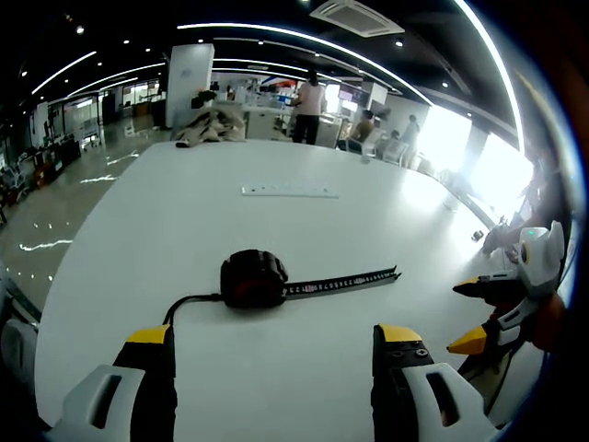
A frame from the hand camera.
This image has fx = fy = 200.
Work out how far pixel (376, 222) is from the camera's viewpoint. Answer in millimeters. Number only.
513
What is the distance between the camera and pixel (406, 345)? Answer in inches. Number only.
2.8
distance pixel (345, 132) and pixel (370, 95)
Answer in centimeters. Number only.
101.4
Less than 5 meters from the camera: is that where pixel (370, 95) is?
yes
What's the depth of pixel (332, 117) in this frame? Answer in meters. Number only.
3.106
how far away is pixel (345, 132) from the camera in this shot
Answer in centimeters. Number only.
314.9
